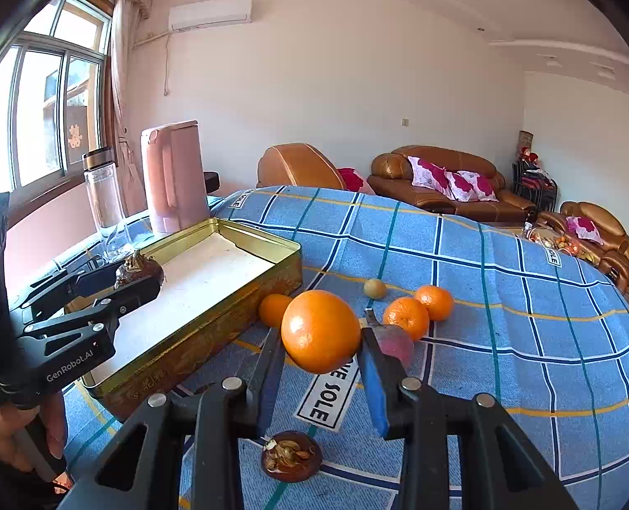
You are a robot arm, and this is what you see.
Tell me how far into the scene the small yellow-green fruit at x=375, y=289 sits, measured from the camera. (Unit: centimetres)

~29.1 centimetres

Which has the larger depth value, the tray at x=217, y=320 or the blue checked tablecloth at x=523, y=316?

the blue checked tablecloth

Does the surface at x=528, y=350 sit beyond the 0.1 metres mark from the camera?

yes

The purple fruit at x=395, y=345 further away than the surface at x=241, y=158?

no

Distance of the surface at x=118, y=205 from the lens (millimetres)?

~351 millimetres

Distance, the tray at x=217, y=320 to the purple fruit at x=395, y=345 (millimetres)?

~154 millimetres

